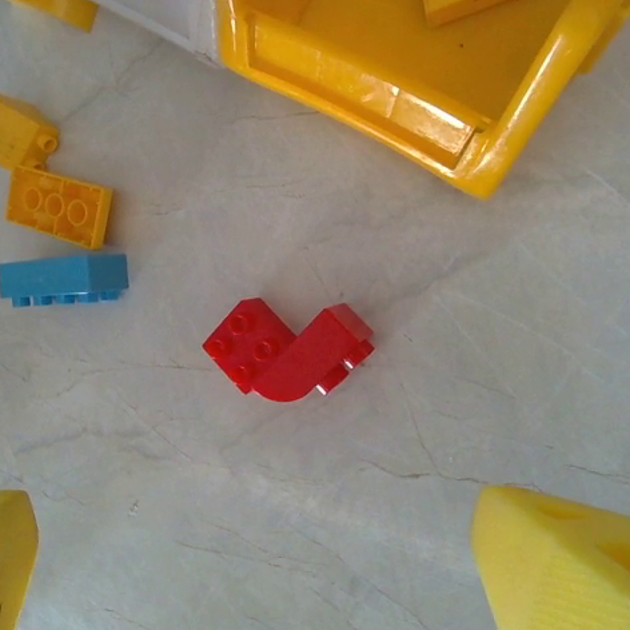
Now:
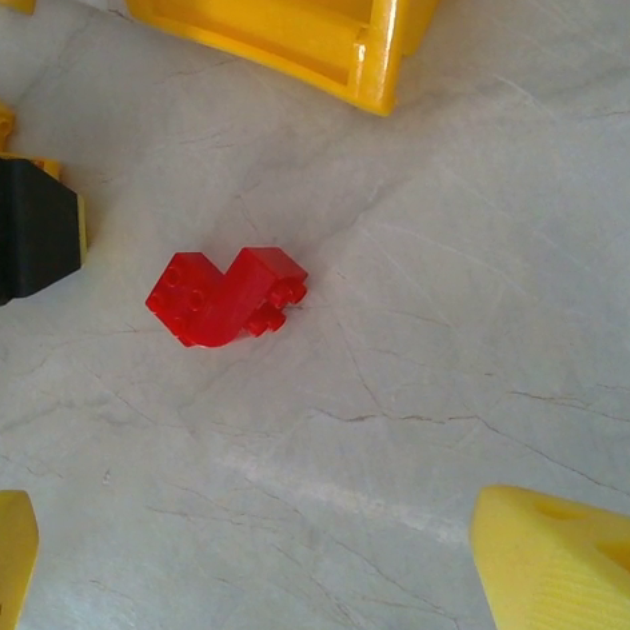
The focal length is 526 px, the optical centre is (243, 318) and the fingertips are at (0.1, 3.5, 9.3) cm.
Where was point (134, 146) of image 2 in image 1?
[195, 182]
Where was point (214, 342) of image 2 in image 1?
[282, 396]
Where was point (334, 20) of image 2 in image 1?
[453, 109]
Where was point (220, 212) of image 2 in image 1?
[285, 261]
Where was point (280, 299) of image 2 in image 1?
[355, 360]
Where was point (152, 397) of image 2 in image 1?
[193, 434]
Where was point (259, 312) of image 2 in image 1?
[332, 372]
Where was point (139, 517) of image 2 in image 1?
[167, 550]
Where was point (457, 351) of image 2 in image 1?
[519, 422]
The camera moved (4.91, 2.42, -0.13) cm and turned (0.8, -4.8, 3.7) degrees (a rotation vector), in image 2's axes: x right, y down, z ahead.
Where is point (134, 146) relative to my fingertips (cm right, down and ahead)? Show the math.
Same point in image 1: (195, 182)
Lens distortion: small
Corrected for the turn = (195, 182) rotated by (-0.8, 4.8, -3.7) degrees = (231, 192)
Disparity in x = 231 − 134 = 97 px
Pixels from centre = 231 − 243 = -12 px
Depth = (focal length × move right − pixels from centre × move ahead) / disparity = (526 × 4.91 − (-12) × (-0.13)) / 97 = (2582.66 − 1.56) / 97 = 2581.1 / 97 = 26.6 cm
Right of the camera = (x − centre x) × depth / focal length = (134 − 243) × 26.6 / 526 = -5.5 cm
Down from the camera = (y − centre y) × depth / focal length = (146 − 318) × 26.6 / 526 = -8.7 cm
Offset = (right, down, depth) − fingertips = (-5.5, -8.7, 26.6) − (0.1, 3.5, 9.3) = (-5.6, -12.2, 17.3) cm
Would the fingertips close on that exact spot? no
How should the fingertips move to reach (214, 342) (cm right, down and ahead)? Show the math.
Same point in image 1: (282, 396)
Lens distortion: small
Corrected for the turn = (282, 396) rotated by (-0.8, 4.8, -3.7) degrees = (332, 400)
Disparity in x = 332 − 214 = 118 px
Pixels from centre = 332 − 243 = 89 px
Depth = (focal length × move right − pixels from centre × move ahead) / disparity = (526 × 4.91 − 89 × (-0.13)) / 118 = (2582.66 − (-11.57)) / 118 = 2594.23 / 118 = 22.0 cm
Right of the camera = (x − centre x) × depth / focal length = (214 − 243) × 22.0 / 526 = -1.2 cm
Down from the camera = (y − centre y) × depth / focal length = (342 − 318) × 22.0 / 526 = 1.0 cm
Offset = (right, down, depth) − fingertips = (-1.2, 1.0, 22.0) − (0.1, 3.5, 9.3) = (-1.3, -2.5, 12.7) cm
Would the fingertips close on that exact spot? no
